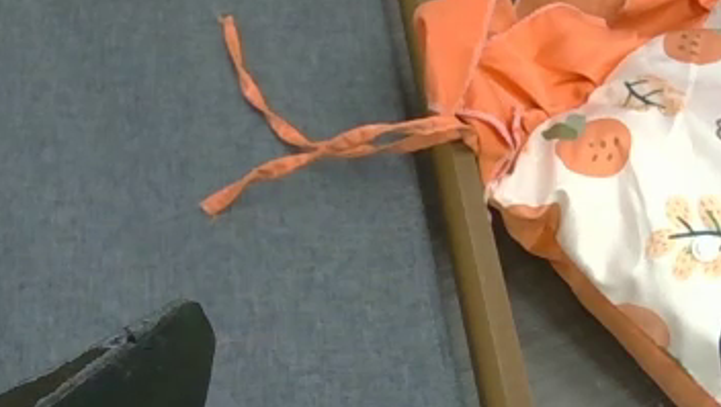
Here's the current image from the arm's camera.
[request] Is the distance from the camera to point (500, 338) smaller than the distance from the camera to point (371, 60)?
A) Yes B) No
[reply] A) Yes
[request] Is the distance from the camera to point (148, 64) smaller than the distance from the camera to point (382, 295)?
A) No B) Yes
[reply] A) No
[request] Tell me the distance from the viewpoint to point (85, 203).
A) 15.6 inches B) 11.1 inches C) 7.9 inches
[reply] A) 15.6 inches
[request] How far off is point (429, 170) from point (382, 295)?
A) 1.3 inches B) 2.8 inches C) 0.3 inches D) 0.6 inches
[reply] B) 2.8 inches
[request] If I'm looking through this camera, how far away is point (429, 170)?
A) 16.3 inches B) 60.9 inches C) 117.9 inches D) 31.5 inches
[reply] A) 16.3 inches
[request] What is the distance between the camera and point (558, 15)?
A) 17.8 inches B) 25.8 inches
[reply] A) 17.8 inches
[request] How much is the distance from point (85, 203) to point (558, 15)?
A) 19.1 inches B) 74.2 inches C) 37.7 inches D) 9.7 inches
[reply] D) 9.7 inches
